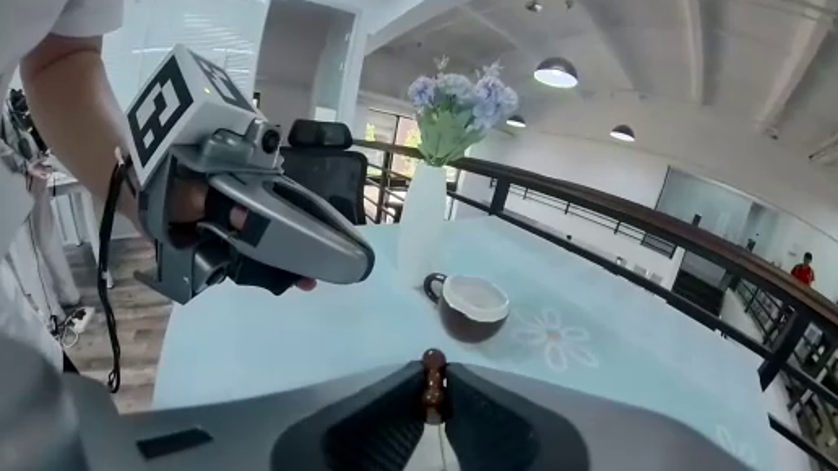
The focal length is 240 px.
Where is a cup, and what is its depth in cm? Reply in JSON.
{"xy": [471, 306], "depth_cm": 31.1}
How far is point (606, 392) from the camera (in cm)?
26.8
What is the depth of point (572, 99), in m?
4.410
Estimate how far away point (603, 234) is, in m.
4.462
